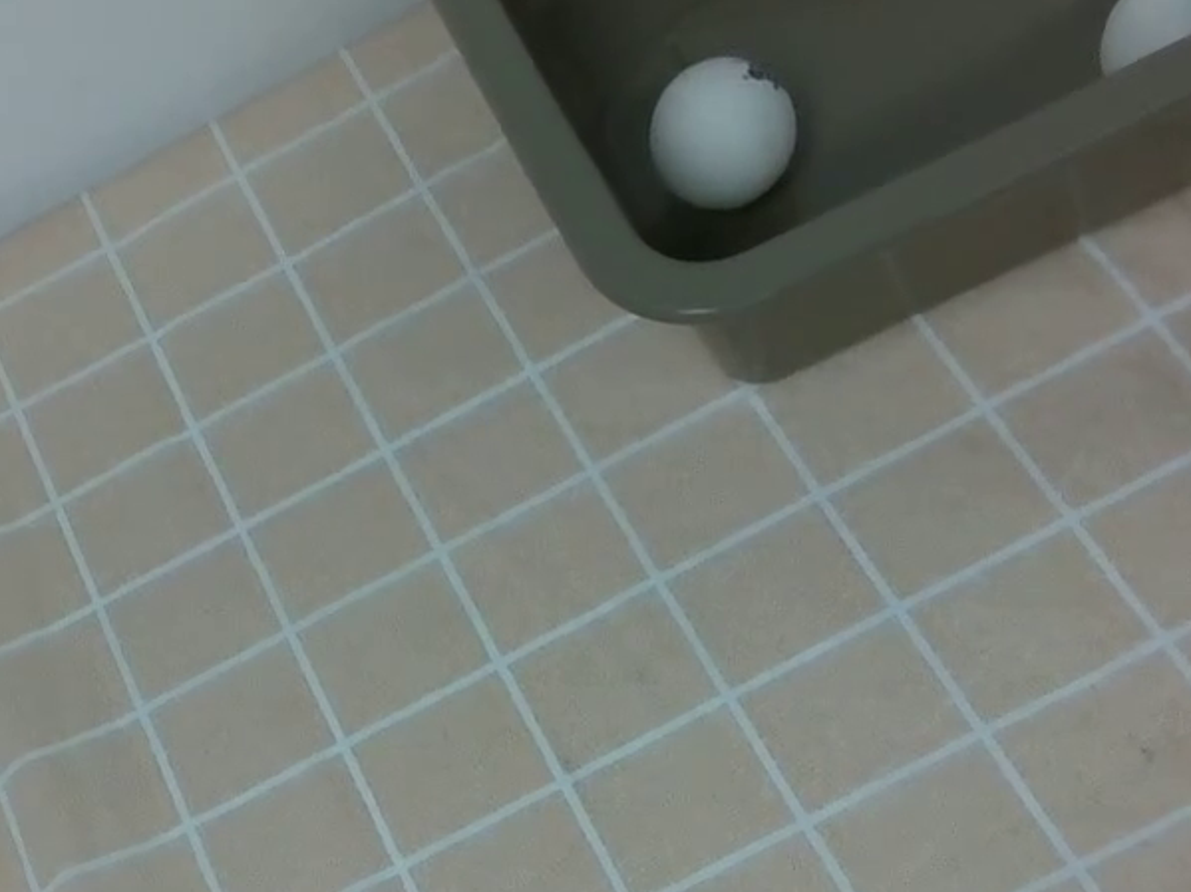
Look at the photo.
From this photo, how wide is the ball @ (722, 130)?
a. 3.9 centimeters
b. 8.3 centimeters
a
